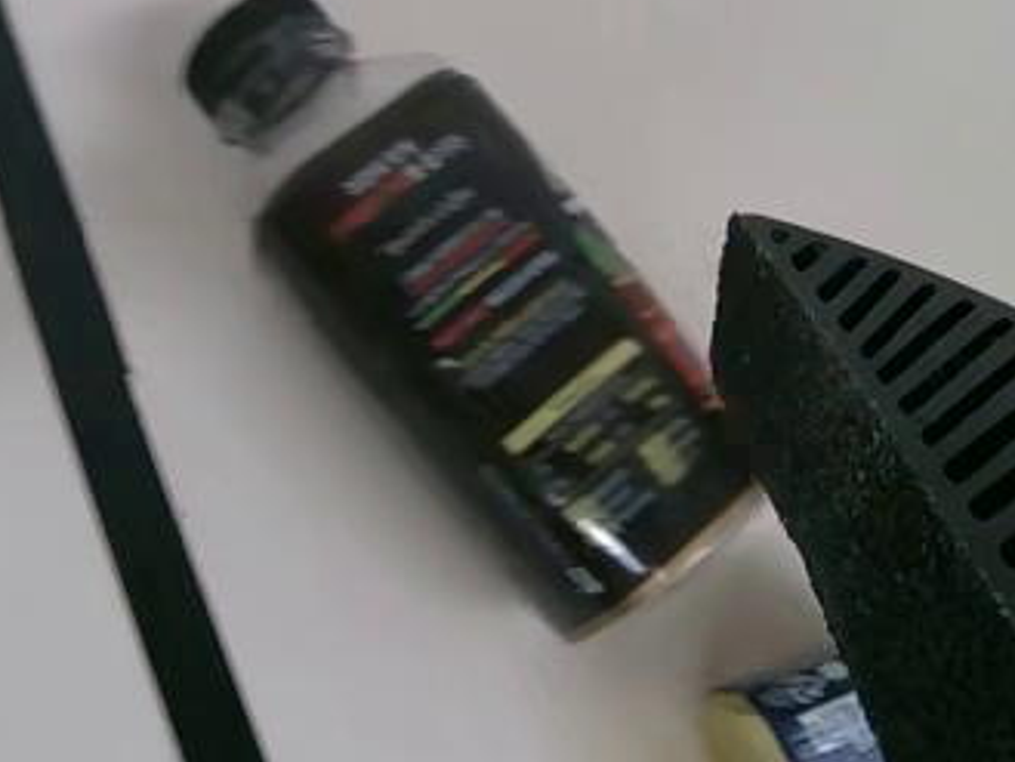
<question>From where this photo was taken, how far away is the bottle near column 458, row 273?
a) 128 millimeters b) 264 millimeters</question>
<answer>b) 264 millimeters</answer>
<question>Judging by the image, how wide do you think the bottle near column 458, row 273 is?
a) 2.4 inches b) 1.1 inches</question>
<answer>a) 2.4 inches</answer>
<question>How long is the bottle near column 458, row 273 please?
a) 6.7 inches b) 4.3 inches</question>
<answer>a) 6.7 inches</answer>
